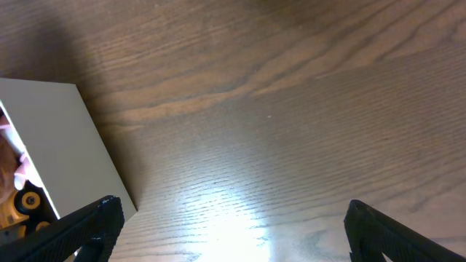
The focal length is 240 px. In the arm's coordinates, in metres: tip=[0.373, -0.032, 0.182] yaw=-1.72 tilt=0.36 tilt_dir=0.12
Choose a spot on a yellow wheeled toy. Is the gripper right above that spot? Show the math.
Yellow wheeled toy: pixel (28, 200)
Where the gripper would land: (247, 145)
Offset right in the picture ≈ -0.252 m
Offset up in the picture ≈ -0.063 m
Picture right, in the arm's axes = (cos(yaw), sin(yaw)) = (cos(-1.72), sin(-1.72)) = (-0.149, -0.989)
Picture up, in the arm's axes = (-sin(yaw), cos(yaw)) = (0.989, -0.149)
Move = offset right · picture right + offset up · picture up = -0.252 · (-0.149, -0.989) + (-0.063) · (0.989, -0.149) = (-0.025, 0.259) m
Goal = tip + move = (0.373, -0.032) + (-0.025, 0.259) = (0.348, 0.227) m
Distance to move = √((-0.025)² + 0.259²) = 0.260 m
Lined up (within 0.02 m)? 0.260 ≥ 0.02, so no
